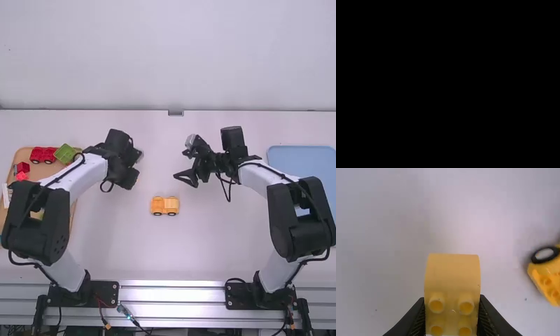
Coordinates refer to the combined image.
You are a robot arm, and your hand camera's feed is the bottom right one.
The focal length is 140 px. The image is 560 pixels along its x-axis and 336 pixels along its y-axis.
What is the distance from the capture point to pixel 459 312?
8.1 centimetres

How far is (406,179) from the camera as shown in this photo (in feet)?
0.463

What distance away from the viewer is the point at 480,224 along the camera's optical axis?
0.150 meters

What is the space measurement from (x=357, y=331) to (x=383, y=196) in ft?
0.502

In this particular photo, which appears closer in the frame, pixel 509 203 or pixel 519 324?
pixel 509 203

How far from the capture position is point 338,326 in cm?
16.4

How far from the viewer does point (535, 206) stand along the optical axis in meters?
0.149

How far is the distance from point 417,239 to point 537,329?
0.589ft

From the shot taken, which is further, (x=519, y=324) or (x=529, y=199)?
(x=519, y=324)

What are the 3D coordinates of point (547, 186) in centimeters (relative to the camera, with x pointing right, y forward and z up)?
(10.3, 14.6, 6.8)

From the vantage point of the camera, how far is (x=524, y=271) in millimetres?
160

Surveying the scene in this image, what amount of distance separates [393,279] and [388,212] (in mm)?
71

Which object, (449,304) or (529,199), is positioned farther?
(529,199)

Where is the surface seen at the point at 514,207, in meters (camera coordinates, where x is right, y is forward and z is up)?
(0.070, 0.148, 0.046)

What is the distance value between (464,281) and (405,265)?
0.093m

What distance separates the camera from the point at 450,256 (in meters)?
0.090

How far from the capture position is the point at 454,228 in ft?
0.492
